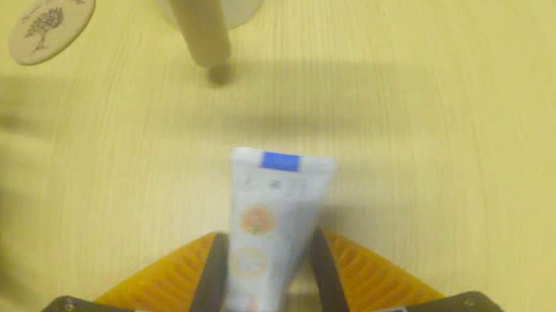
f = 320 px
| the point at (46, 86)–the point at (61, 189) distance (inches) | 3.4 |
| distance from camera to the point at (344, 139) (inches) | 6.4 |
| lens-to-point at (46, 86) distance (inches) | 6.6 |
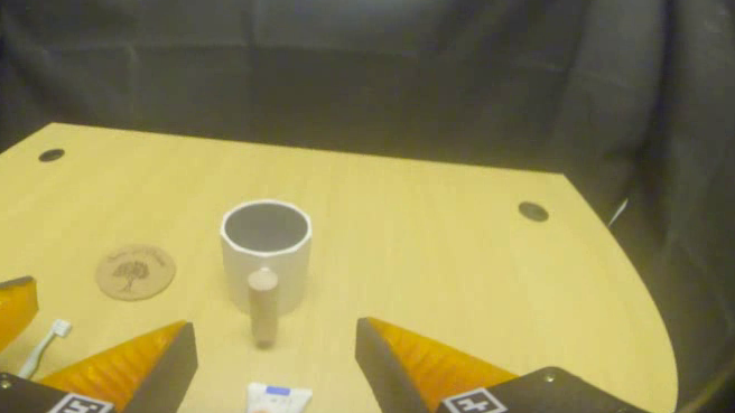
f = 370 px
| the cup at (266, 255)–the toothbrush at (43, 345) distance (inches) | 9.5 |
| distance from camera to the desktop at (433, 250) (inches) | 16.6 |
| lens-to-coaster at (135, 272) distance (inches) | 12.3 |
